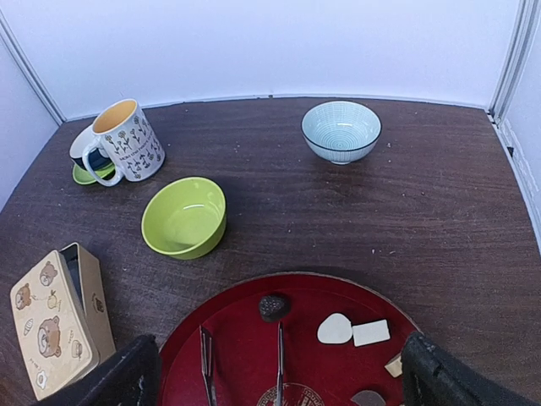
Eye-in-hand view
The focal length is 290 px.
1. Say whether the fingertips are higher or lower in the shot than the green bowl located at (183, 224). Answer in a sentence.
The fingertips are lower in the shot.
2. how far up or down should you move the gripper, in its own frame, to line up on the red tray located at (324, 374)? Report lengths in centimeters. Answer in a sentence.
Go 17.0 cm down.
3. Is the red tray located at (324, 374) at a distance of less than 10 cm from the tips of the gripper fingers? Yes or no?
no
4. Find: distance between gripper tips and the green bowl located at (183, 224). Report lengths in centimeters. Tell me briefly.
31.3 cm.
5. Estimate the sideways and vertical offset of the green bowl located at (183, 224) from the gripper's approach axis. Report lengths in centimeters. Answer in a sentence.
You'd move 12.8 cm left and 9.4 cm down.
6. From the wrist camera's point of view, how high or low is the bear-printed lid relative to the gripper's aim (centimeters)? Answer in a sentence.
Move 16.4 cm down.
